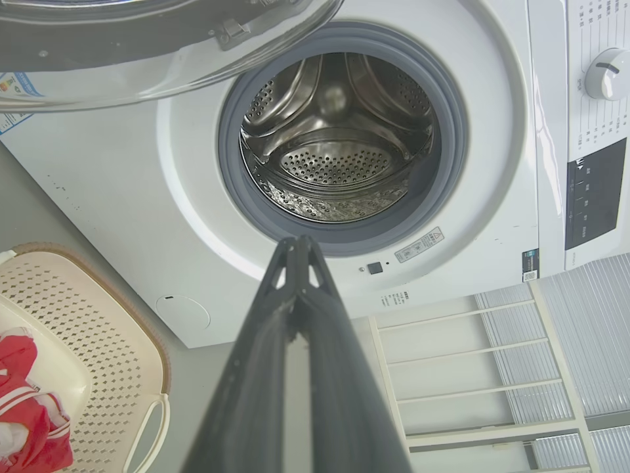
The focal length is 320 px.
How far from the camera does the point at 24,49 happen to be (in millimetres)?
214

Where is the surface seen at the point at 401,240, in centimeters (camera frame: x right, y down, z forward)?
(14.1, 0.6, 53.1)

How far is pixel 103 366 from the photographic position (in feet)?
1.62

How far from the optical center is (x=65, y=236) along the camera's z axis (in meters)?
0.53

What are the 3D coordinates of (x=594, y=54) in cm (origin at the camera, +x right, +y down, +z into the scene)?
(31.8, -20.7, 35.4)

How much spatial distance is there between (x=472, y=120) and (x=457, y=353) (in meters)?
1.71

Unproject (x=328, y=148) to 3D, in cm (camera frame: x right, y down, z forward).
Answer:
(3.3, -22.5, 82.5)

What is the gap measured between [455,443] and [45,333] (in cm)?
190.8

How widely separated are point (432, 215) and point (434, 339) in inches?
63.11

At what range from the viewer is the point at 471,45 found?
36.0 cm

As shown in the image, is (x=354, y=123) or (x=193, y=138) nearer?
(x=193, y=138)

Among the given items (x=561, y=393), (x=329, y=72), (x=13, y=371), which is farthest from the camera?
(x=561, y=393)

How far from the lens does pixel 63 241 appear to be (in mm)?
526

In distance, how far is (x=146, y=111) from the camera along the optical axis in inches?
15.96

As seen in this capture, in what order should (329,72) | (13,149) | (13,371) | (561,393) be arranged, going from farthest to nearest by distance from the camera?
(561,393), (329,72), (13,149), (13,371)

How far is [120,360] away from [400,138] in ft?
2.38

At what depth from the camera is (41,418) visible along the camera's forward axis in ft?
1.21

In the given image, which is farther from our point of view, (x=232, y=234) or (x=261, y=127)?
(x=261, y=127)

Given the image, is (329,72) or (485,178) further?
(329,72)

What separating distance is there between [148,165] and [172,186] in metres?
0.04

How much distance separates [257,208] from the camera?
511mm

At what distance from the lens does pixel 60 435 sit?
389 mm

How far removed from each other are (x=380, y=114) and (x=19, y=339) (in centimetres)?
77.9
